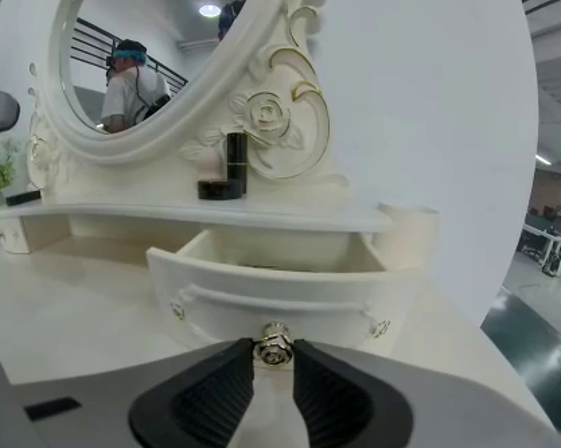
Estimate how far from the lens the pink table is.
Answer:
I don't see a pink table.
Where in the image do you see a dark bottle, and how far from the camera (in cm)?
Answer:
(234,154), 24 cm
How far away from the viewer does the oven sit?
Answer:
I can't spot any oven.
